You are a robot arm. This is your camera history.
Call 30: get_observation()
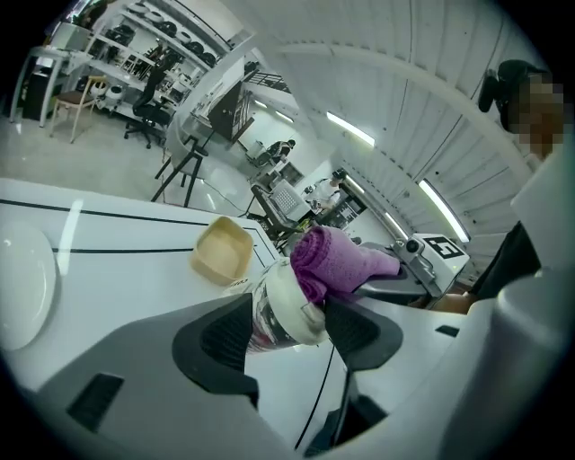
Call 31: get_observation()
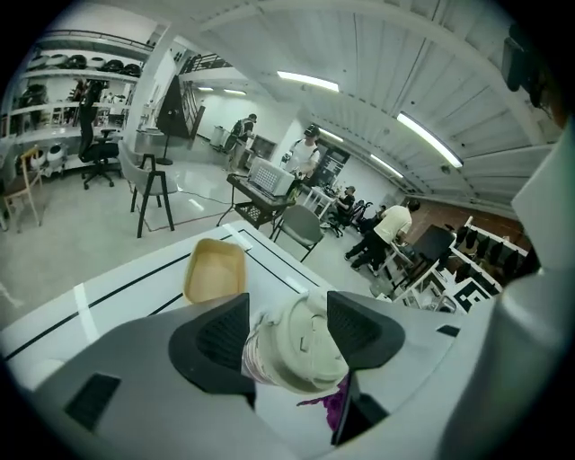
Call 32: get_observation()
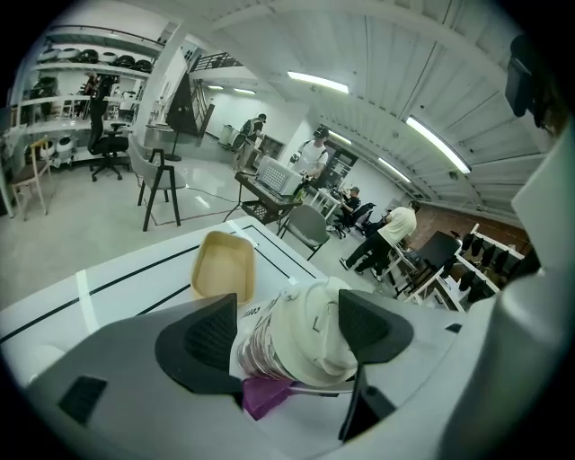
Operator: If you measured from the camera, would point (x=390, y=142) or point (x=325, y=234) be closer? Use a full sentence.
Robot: Point (x=390, y=142) and point (x=325, y=234) differ in depth, and the closer of them is point (x=325, y=234).
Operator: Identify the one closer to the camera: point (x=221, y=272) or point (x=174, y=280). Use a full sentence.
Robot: In this photo, of point (x=221, y=272) and point (x=174, y=280), the one closer to the camera is point (x=174, y=280).
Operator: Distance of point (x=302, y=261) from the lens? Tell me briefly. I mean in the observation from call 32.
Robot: The range from the camera to point (x=302, y=261) is 48 centimeters.
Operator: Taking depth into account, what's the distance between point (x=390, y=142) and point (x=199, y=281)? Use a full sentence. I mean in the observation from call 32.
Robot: In the real scene, point (x=390, y=142) and point (x=199, y=281) are separated by 493 centimeters, point to point.
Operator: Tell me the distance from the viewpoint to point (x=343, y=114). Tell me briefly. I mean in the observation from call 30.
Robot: Looking through the camera, point (x=343, y=114) is about 258 centimeters away.
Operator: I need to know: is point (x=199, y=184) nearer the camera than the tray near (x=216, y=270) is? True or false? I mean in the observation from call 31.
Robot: False.
